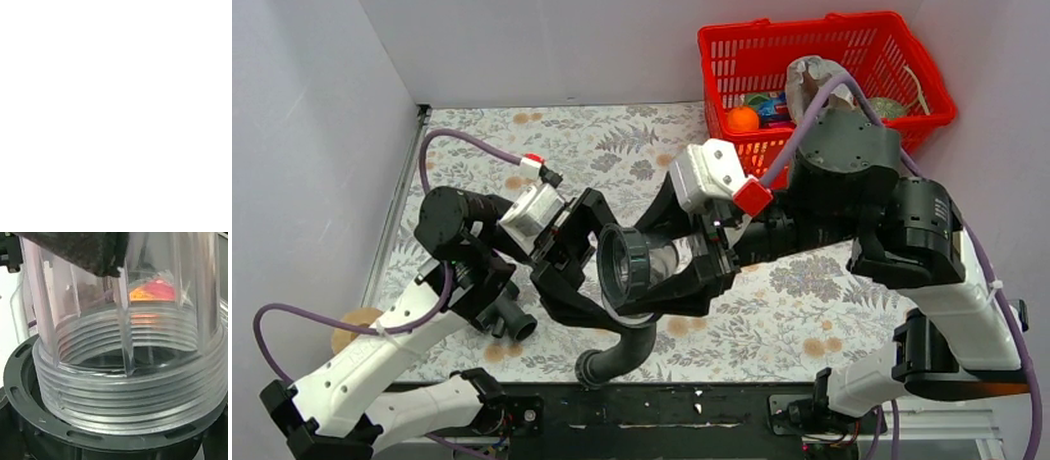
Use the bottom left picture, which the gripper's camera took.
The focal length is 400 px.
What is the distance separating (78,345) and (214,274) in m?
0.040

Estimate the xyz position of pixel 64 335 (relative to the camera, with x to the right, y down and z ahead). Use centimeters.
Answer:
(-1.2, -0.3, 10.1)

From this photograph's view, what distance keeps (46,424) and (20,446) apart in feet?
0.114

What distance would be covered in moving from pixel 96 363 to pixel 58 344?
0.011 meters

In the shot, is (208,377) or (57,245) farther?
(208,377)

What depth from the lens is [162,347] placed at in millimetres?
101

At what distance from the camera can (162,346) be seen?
0.101m

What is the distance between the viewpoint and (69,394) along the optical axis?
10.3 cm

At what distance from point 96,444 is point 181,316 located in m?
0.038

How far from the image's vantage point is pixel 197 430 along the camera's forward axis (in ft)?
0.349

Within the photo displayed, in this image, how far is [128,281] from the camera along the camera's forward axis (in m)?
0.094

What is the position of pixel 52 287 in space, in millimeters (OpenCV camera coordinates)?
(-15, -14, 98)

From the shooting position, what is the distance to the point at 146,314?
0.098m

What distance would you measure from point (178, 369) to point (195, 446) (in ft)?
0.083

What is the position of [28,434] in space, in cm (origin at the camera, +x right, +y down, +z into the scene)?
(-2.4, 2.4, 11.1)

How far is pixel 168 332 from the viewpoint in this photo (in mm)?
100

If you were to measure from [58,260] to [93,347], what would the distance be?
0.023 m

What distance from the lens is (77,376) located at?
10.1cm

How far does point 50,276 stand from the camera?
96 millimetres
